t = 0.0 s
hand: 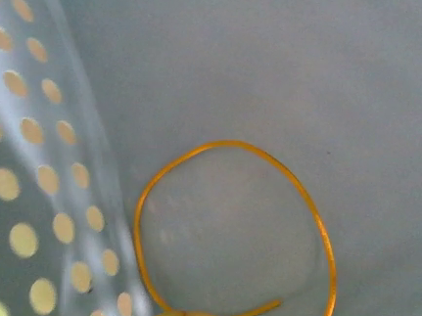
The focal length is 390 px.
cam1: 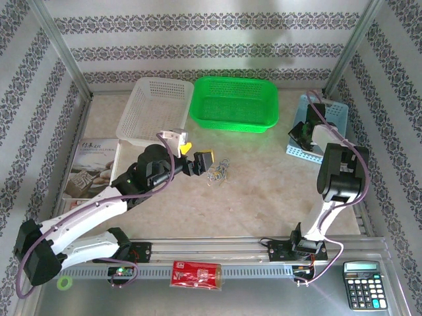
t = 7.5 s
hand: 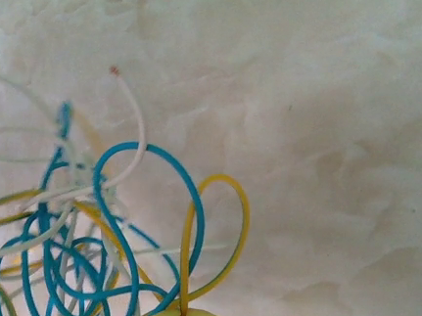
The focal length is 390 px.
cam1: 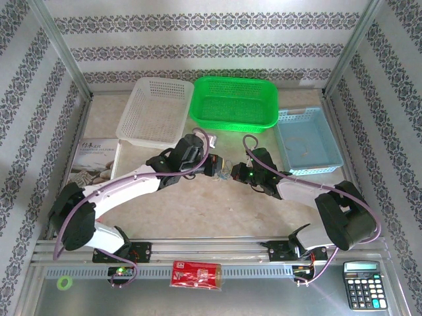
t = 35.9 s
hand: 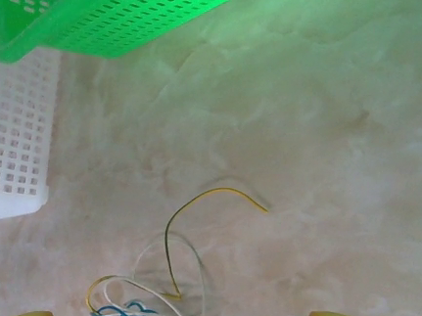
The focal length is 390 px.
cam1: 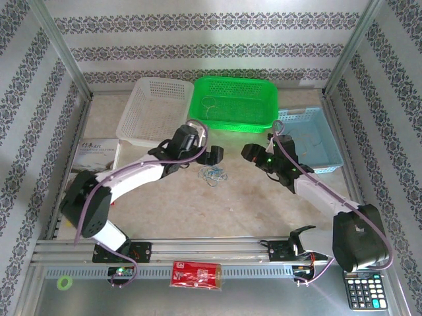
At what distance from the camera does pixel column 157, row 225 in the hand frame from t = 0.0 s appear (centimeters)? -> 13.7 centimeters
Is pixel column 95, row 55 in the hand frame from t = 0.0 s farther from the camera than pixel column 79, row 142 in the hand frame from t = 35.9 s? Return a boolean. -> false
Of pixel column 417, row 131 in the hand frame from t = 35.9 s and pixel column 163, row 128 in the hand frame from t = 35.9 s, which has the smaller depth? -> pixel column 417, row 131 in the hand frame from t = 35.9 s
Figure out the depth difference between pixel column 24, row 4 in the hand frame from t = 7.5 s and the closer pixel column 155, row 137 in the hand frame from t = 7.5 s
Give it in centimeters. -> 8.0 centimeters
